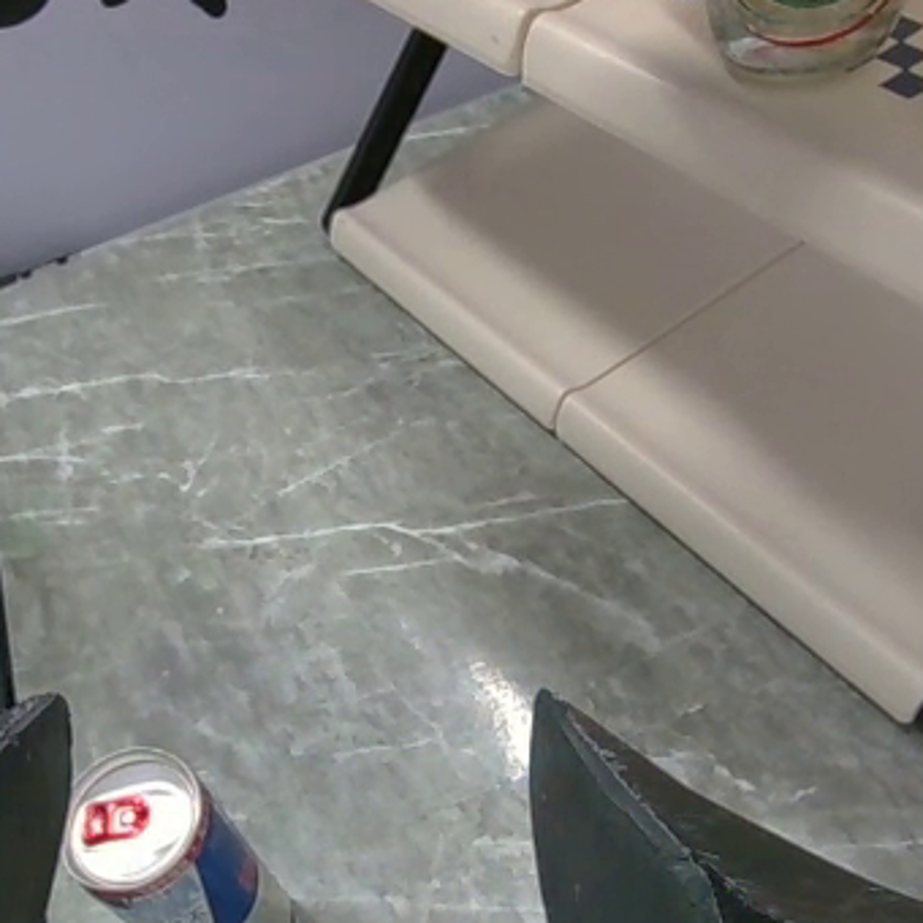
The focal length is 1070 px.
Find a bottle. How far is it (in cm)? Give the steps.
Location: (804, 12)
Opposite edges: (709, 13), (897, 13)
Span in the image = 897 - 709 = 188 px
Physical span ≈ 5.7 cm
Depth = focal length * physical span / span in the image = 1070 * 5.7 / 188 = 32.4 cm
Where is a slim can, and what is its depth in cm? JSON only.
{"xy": [153, 845], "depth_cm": 35.1}
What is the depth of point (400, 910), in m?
0.46
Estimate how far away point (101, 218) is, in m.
0.82
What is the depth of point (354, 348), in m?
0.66
